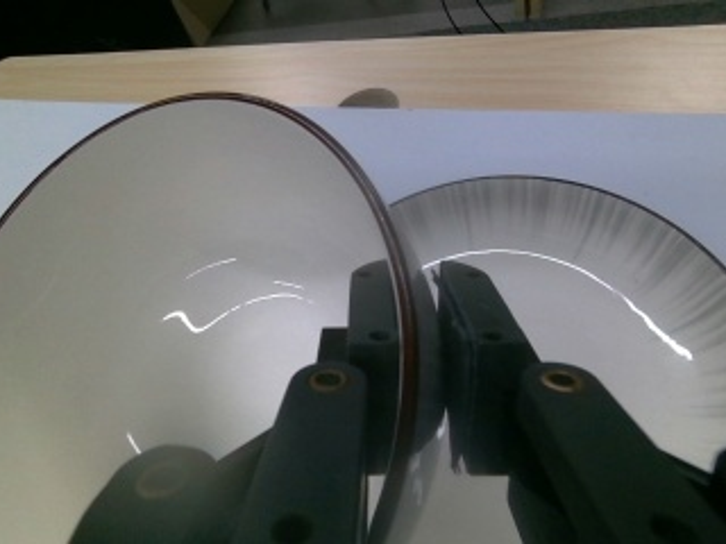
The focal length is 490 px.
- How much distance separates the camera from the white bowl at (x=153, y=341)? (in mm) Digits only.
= 162
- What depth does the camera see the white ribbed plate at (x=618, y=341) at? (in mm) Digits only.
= 193
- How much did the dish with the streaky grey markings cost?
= I can't tell its price from the photo.
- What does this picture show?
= It shows a dark gripper holding a pale, brown-rimmed bowl by its edge, with another pale round dish to the right.
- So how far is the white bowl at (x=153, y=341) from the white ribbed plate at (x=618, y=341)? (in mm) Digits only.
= 172
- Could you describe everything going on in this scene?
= A dark gripper is closed around the rim of a pale bowl with a brown edge, which is tilted toward the camera. To the right, behind the gripper, is a round pale dish with a thin dark rim and streaky grey markings around its inside. They are over a white surface with a light wooden strip beyond it, and the background past that is dark with a couple of thin cables.
